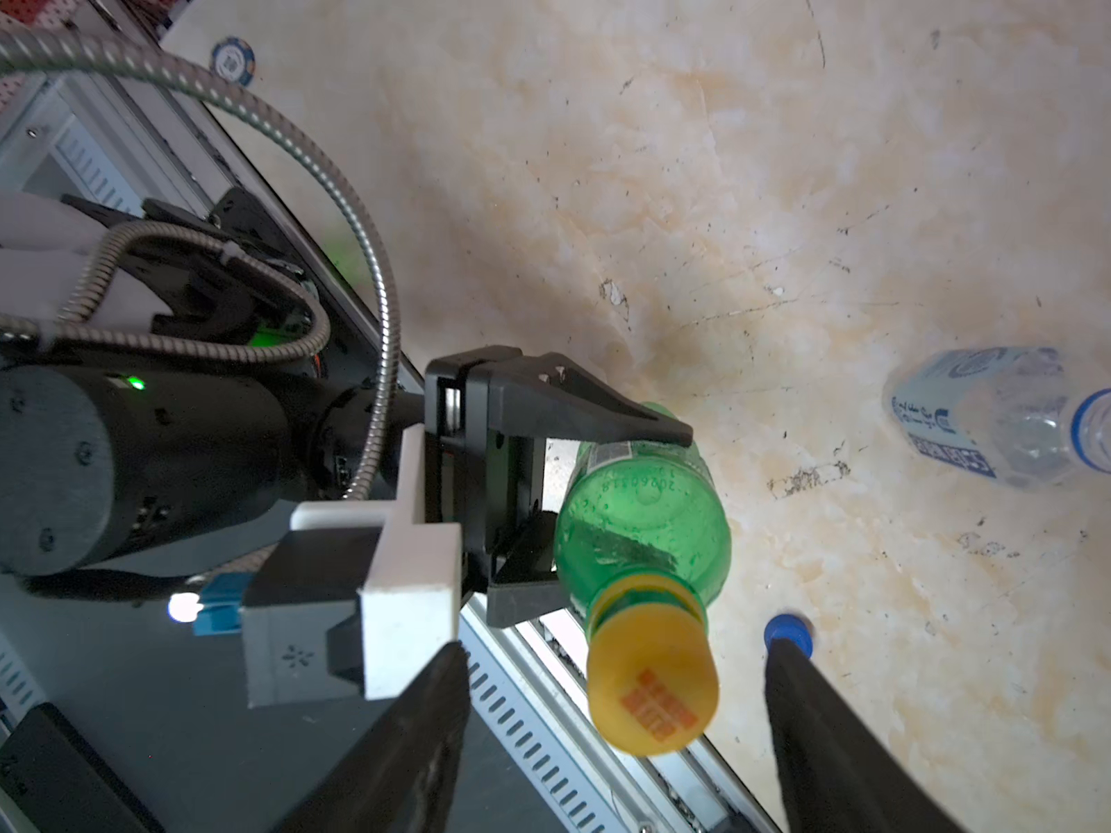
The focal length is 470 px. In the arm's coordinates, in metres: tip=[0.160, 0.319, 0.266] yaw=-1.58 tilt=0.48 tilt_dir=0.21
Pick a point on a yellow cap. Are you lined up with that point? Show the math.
Yellow cap: at (650, 693)
Where the gripper would land: (621, 676)
Offset right in the image ≈ 0.007 m
Offset up in the image ≈ 0.000 m
Image right, in the arm's axes = (cos(yaw), sin(yaw)) = (cos(-1.58), sin(-1.58)) = (-0.009, -1.000)
Image up, in the arm's axes = (-sin(yaw), cos(yaw)) = (1.000, -0.009)
Move = offset right · image right + offset up · image up = 0.007 · (-0.009, -1.000) + 0.000 · (1.000, -0.009) = (0.000, -0.007) m
New position = tip + move = (0.160, 0.319) + (0.000, -0.007) = (0.160, 0.312) m
Distance to move = √(0.000² + (-0.007)²) = 0.007 m
Lined up (within 0.02 m)? 0.007 < 0.02, so yes
